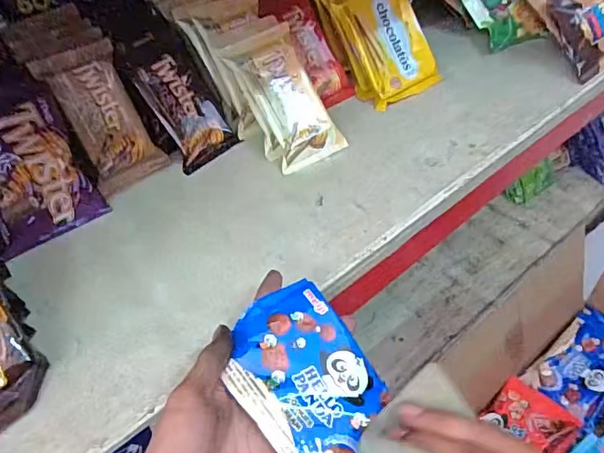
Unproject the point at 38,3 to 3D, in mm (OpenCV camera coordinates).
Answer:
(-278, -234, 527)

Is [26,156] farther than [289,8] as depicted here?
No

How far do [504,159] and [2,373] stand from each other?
18.57 inches

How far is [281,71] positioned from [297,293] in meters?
0.256

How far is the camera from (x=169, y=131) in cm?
52.6

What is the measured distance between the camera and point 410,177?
1.641 ft

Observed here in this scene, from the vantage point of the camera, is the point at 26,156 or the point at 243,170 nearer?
the point at 26,156

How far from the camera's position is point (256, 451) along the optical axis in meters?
0.313

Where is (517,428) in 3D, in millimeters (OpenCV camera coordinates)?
(244, 229, 565)

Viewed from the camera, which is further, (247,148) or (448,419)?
(247,148)

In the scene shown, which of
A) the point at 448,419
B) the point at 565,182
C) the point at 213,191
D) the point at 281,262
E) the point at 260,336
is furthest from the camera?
the point at 565,182

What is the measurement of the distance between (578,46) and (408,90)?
19.2 cm

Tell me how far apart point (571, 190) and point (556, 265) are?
0.489m

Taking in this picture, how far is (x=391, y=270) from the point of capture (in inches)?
18.03

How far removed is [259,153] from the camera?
1.789ft

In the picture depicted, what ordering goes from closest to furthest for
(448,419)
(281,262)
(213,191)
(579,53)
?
(448,419) < (281,262) < (213,191) < (579,53)

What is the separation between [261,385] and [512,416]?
15.36 inches

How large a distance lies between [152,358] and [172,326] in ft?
0.099

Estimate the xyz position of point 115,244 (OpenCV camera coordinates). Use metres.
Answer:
(-0.178, 0.018, 0.478)

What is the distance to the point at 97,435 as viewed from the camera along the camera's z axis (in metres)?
0.346

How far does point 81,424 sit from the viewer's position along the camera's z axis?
357mm

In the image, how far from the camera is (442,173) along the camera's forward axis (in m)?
0.497

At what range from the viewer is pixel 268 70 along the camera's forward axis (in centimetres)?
50.6
